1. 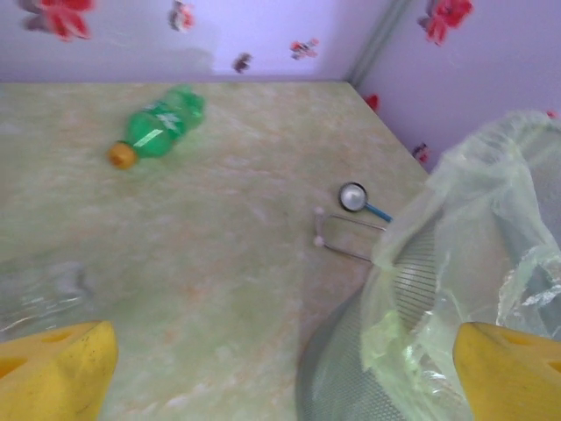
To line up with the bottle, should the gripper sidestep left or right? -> left
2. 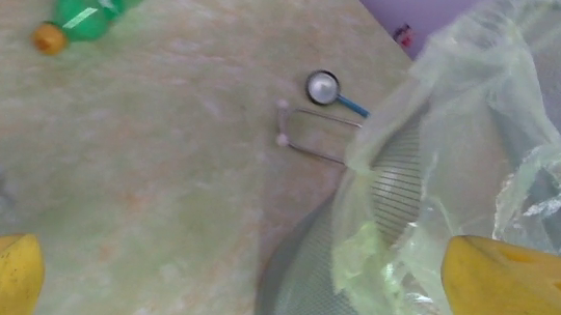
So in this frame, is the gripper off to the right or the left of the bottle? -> right
